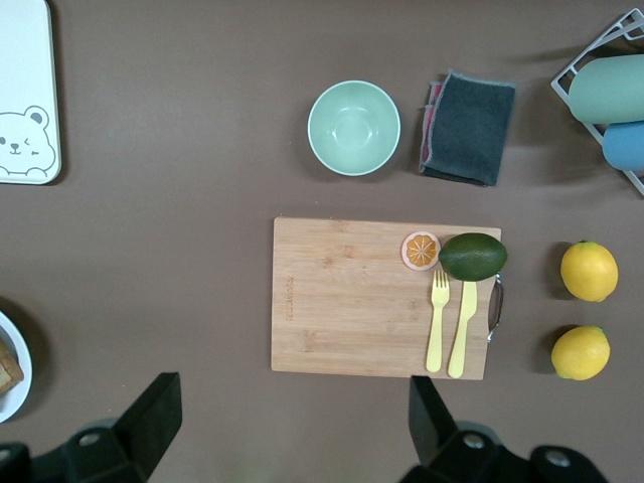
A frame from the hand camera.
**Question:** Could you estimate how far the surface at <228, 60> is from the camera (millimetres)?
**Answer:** Roughly 544 millimetres from the viewpoint.

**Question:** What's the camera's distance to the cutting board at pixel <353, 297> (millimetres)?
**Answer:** Estimated at 581 millimetres.

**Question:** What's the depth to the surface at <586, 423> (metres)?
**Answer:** Around 0.620 metres.

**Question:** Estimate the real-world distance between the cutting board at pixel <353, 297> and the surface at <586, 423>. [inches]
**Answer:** About 17.1 inches, straight-line.

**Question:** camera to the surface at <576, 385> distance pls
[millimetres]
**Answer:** 610 millimetres, roughly.

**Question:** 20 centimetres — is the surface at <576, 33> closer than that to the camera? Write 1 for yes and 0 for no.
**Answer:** 0

